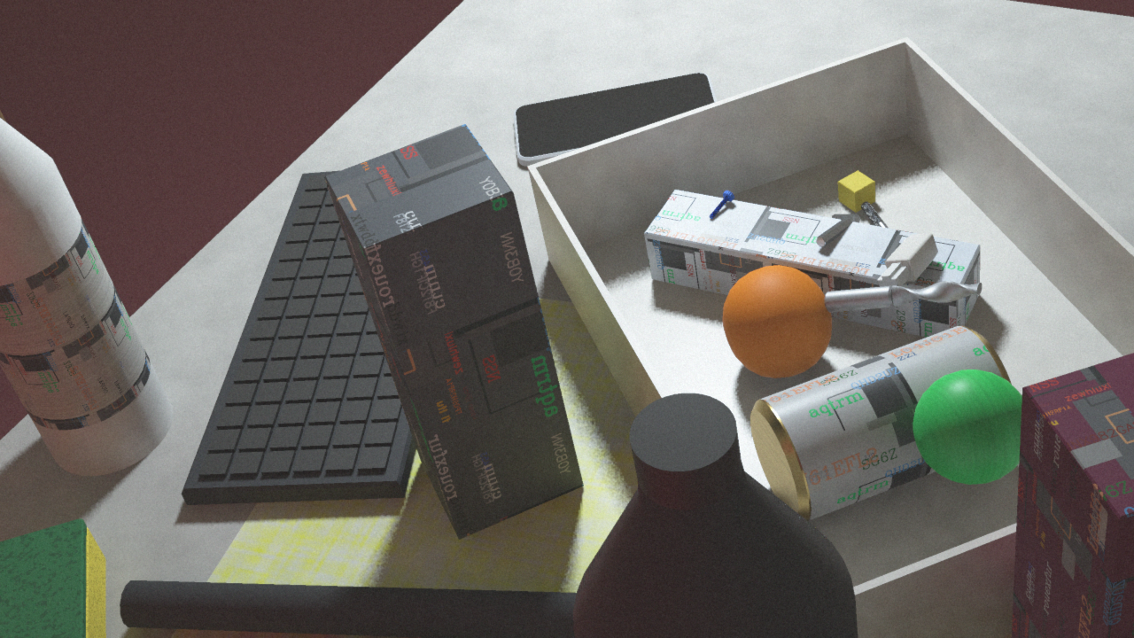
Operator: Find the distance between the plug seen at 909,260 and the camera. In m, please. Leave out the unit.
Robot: 0.831
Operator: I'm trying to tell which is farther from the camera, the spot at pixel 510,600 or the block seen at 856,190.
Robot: block seen at 856,190
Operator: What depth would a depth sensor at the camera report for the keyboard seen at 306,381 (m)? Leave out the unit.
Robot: 0.909
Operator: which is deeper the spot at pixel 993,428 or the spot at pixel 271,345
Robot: spot at pixel 271,345
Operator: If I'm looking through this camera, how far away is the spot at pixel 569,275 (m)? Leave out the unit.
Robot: 0.923
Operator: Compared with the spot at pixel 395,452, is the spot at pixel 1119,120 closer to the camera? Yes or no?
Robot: no
